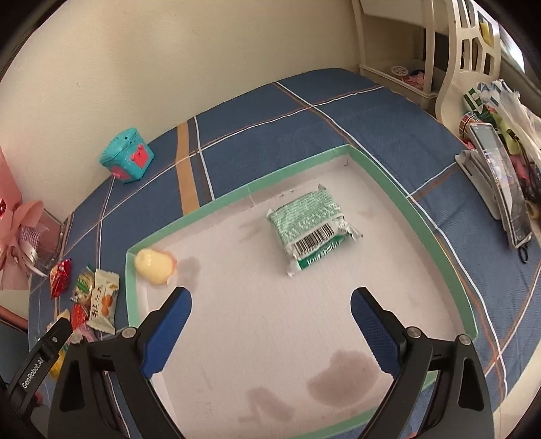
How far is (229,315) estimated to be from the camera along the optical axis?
180 millimetres

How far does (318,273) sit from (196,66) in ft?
1.485

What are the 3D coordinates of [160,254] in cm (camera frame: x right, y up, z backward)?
(-12.1, -2.6, -20.8)

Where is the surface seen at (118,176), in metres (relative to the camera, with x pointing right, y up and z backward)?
(-0.304, 0.111, -0.325)

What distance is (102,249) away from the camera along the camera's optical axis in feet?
0.905

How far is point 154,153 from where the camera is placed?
36.9 cm

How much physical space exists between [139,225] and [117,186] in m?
0.185

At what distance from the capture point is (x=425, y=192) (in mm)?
187

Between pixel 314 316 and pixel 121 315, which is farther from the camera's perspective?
pixel 121 315

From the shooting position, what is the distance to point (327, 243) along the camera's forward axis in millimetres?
170

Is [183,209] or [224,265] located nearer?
[224,265]

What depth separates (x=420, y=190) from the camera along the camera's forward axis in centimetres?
19.0

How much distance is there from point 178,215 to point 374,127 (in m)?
0.310

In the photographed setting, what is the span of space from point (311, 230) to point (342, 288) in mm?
58

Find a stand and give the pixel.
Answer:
[478,181]

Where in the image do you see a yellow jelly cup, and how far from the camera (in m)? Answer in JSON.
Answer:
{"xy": [154, 265], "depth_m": 0.195}

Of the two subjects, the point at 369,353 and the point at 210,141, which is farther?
the point at 210,141

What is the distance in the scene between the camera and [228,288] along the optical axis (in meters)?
0.193

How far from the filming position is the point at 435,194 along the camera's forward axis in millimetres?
182

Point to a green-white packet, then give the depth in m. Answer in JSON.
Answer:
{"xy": [311, 221], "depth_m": 0.173}
